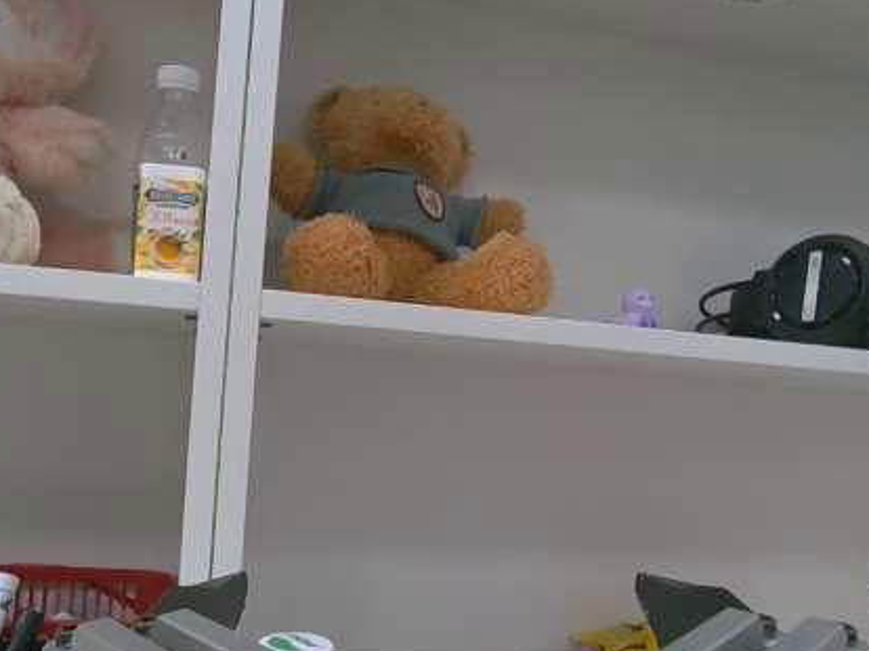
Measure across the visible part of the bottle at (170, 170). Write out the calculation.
Actual span ≈ 4.3 cm
Edges: (138, 170), (205, 172)
Apparent span = sqrt((205 - 138)^2 + (172 - 170)^2) = 67 px
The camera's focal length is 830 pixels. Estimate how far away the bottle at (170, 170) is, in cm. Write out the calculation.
Depth = focal length * actual span / apparent span = 830 * 4.3 / 67 = 53.3 cm
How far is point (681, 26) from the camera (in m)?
0.804
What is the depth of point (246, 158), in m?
0.520
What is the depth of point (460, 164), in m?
0.737
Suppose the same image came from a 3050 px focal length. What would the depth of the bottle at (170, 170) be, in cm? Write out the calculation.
Depth = focal length * actual span / apparent span = 3050 * 4.3 / 67 = 195.7 cm
